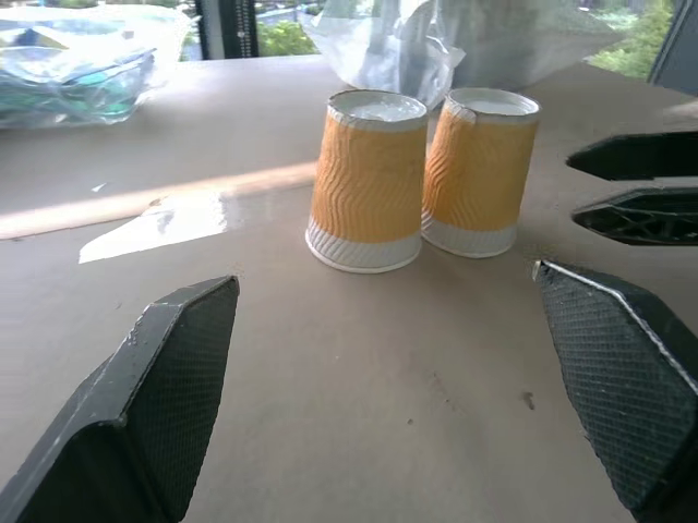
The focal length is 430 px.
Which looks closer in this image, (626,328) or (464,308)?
(626,328)

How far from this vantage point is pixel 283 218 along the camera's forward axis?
29.6 centimetres

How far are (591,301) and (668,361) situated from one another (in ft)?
0.066

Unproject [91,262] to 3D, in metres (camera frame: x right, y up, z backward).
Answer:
(-0.149, 0.001, -0.244)

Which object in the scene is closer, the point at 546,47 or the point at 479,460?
the point at 479,460

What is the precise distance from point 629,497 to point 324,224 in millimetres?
199

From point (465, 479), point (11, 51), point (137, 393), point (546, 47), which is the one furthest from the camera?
point (546, 47)

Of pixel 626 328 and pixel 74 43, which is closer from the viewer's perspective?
pixel 626 328

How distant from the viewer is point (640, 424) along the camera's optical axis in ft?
0.219

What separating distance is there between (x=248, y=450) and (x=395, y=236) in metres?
0.135

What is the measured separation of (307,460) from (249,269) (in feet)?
0.396

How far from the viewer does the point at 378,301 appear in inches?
9.11

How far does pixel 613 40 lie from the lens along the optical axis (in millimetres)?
559

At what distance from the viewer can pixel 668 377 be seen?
62mm

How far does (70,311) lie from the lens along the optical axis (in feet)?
0.686

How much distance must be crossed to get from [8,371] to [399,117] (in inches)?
8.25

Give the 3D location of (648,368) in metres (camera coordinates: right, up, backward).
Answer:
(0.046, -0.016, -0.066)

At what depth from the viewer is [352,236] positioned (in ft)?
0.783

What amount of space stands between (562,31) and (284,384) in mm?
546

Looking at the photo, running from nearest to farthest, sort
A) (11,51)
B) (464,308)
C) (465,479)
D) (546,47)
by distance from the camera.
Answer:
(465,479) < (464,308) < (11,51) < (546,47)

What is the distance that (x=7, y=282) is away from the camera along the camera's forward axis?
0.223 meters

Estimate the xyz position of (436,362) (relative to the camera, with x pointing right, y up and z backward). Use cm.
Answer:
(4.0, -4.6, -19.8)

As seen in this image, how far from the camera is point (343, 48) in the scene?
53.2cm
